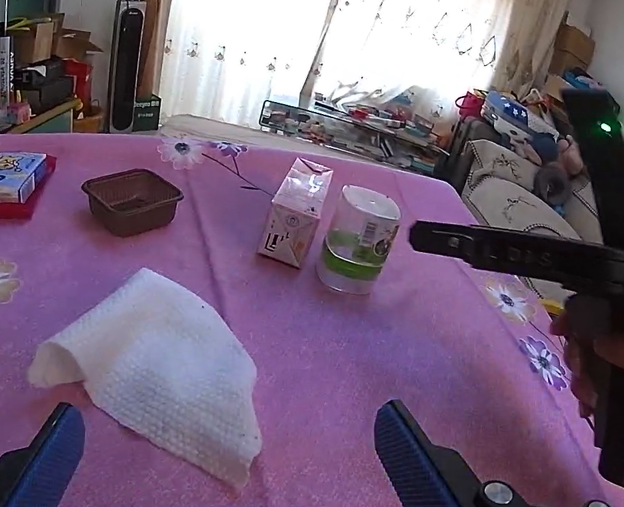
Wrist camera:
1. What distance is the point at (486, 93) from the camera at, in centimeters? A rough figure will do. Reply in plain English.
In camera coordinates, the point at (486, 93) has a depth of 257cm.
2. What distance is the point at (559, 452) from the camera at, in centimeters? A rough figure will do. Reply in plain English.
In camera coordinates, the point at (559, 452) has a depth of 25cm.
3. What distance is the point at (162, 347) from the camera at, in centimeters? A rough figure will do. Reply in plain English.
In camera coordinates, the point at (162, 347) has a depth of 21cm.
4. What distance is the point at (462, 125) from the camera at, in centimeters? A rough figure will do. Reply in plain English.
In camera coordinates, the point at (462, 125) has a depth of 265cm.
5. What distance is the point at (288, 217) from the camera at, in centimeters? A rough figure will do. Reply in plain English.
In camera coordinates, the point at (288, 217) has a depth of 31cm.
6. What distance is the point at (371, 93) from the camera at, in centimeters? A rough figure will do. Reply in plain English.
In camera coordinates, the point at (371, 93) has a depth of 283cm.
